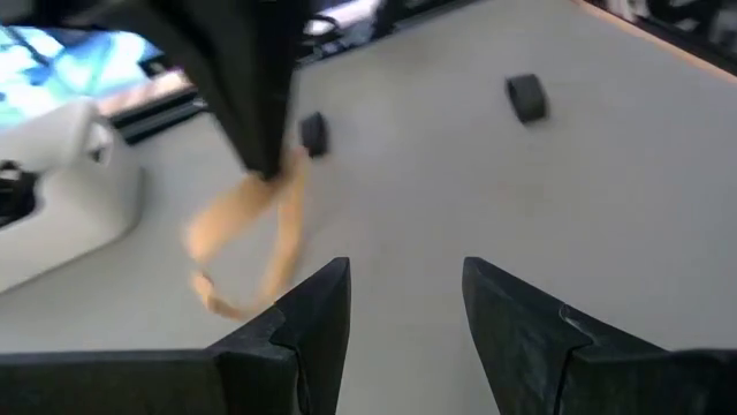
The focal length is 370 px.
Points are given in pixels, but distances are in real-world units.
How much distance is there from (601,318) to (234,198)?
19.0cm

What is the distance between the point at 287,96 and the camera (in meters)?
0.15

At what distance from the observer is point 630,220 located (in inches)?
8.76

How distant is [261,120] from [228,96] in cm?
1.5

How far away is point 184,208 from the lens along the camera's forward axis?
0.34 m

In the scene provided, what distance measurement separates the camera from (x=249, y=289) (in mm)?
261

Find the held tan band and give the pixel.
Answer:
(248, 247)

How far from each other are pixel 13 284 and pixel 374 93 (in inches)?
14.49

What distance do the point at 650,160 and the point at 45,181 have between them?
1.407 feet

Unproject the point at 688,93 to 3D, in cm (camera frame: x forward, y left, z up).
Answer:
(27.4, -23.5, 8.7)

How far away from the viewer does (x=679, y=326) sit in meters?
0.18

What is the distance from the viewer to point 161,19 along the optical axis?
0.408 ft

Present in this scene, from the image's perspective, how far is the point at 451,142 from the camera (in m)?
0.30

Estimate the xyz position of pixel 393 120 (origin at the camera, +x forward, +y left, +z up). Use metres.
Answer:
(0.342, -0.020, 0.083)

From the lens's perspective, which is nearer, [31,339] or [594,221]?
[594,221]

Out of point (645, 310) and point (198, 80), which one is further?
point (645, 310)

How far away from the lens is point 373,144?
327mm

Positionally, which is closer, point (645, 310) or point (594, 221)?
point (645, 310)
